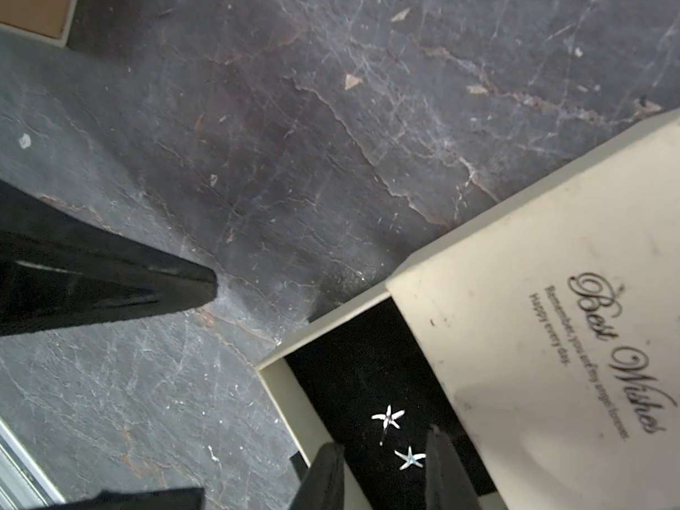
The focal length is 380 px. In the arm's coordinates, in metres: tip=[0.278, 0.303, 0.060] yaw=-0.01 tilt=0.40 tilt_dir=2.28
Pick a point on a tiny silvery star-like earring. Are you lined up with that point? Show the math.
Tiny silvery star-like earring: at (388, 418)
Where the gripper would land: (405, 409)
Offset right in the image ≈ -0.006 m
Offset up in the image ≈ -0.004 m
Image right, in the arm's axes = (cos(yaw), sin(yaw)) = (cos(-0.01), sin(-0.01)) = (1.000, -0.010)
Image up, in the arm's axes = (-sin(yaw), cos(yaw)) = (0.010, 1.000)
Move = offset right × image right + offset up × image up = -0.006 × (1.000, -0.010) + (-0.004) × (0.010, 1.000) = (-0.006, -0.004) m
Goal = tip + move = (0.278, 0.303) + (-0.006, -0.004) = (0.272, 0.299) m
Length of the move = √((-0.006)² + (-0.004)²) = 0.007 m
Lined up (within 0.02 m)? 0.007 < 0.02, so yes
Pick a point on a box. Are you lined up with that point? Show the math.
Box: at (611, 316)
Where the gripper would land: (405, 409)
Offset right in the image ≈ 0.052 m
Offset up in the image ≈ 0.040 m
Image right, in the arm's axes = (cos(yaw), sin(yaw)) = (cos(-0.01), sin(-0.01)) = (1.000, -0.010)
Image up, in the arm's axes = (-sin(yaw), cos(yaw)) = (0.010, 1.000)
Move = offset right × image right + offset up × image up = 0.052 × (1.000, -0.010) + 0.040 × (0.010, 1.000) = (0.052, 0.039) m
Goal = tip + move = (0.278, 0.303) + (0.052, 0.039) = (0.330, 0.342) m
Length of the move = √(0.052² + 0.039²) = 0.065 m
Lined up (within 0.02 m)? 0.065 ≥ 0.02, so no
